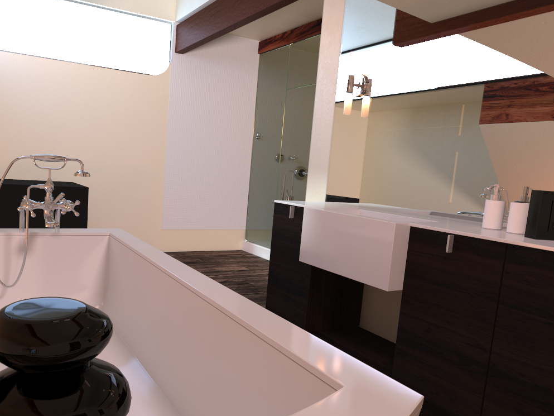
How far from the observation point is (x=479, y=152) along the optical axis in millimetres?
2082

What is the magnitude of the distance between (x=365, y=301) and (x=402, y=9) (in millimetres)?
1523

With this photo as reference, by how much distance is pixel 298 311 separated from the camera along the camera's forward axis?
2.56 meters

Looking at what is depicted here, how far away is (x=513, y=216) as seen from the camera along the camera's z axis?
178 cm

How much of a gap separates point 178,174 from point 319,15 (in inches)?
88.5

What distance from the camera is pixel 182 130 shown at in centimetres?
558

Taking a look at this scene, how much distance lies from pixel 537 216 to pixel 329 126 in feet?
5.16

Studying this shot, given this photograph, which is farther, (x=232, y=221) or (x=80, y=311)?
(x=232, y=221)

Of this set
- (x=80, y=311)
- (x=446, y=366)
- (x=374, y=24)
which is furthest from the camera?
(x=374, y=24)

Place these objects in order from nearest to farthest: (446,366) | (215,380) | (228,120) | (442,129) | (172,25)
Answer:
(215,380)
(446,366)
(442,129)
(172,25)
(228,120)

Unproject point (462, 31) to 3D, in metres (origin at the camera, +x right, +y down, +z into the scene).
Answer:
(0.81, -0.77, 2.20)

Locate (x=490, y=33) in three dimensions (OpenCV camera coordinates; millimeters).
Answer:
(883, -720, 2081)

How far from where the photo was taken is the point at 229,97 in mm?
5837

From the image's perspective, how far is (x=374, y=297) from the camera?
262 centimetres

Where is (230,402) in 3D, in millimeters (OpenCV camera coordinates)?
(-115, 485, 1213)

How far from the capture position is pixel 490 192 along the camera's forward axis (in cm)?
203

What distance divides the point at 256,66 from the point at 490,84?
14.0 ft

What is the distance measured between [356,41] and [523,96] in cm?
114

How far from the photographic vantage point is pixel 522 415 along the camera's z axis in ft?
4.96

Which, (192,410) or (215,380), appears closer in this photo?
(215,380)

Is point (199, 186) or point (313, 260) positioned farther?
point (199, 186)

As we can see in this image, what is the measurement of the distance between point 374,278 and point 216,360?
0.87 m

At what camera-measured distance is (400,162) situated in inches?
97.0
